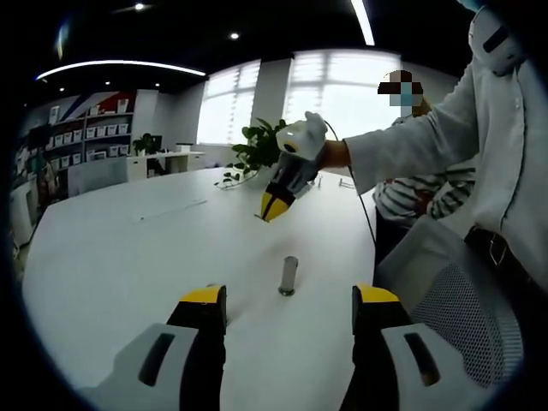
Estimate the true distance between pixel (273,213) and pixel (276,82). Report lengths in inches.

My estimate is 122.1 inches.

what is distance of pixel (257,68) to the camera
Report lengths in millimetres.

Pixel (257,68) sits about 2727 millimetres away.

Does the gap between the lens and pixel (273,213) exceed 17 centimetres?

yep

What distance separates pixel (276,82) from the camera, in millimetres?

2537 millimetres or so.

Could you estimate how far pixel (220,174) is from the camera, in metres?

Its depth is about 1.132 metres.

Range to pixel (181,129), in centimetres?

The depth is 405.3 centimetres.

